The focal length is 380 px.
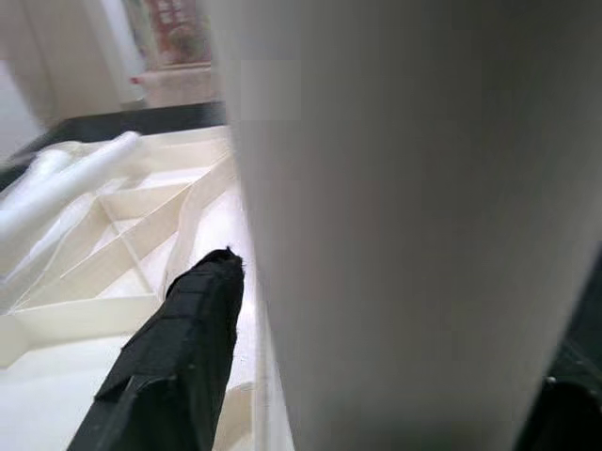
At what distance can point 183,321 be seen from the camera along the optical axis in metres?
0.07

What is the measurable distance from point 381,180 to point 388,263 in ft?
0.04

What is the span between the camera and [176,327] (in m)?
0.07

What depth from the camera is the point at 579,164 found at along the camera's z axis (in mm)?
61

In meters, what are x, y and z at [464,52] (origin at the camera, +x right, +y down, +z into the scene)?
(0.023, -0.024, 0.053)

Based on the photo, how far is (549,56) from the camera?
54 millimetres

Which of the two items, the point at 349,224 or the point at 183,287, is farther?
the point at 183,287

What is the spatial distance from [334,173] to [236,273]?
4.9 cm

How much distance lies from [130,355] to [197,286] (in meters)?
0.02

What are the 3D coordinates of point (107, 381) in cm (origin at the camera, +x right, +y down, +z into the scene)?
(-3.4, 2.8, 6.7)

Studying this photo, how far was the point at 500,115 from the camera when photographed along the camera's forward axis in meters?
0.05

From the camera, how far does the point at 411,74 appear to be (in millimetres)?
54

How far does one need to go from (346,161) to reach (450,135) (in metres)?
0.01

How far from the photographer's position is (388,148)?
56 mm

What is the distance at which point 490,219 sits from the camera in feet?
0.19

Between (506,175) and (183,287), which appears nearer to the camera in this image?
(506,175)

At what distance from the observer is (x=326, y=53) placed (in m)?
0.06

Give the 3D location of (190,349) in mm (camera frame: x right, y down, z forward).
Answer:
(-18, 21, 64)

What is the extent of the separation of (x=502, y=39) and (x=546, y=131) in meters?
0.01

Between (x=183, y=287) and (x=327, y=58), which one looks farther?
(x=183, y=287)
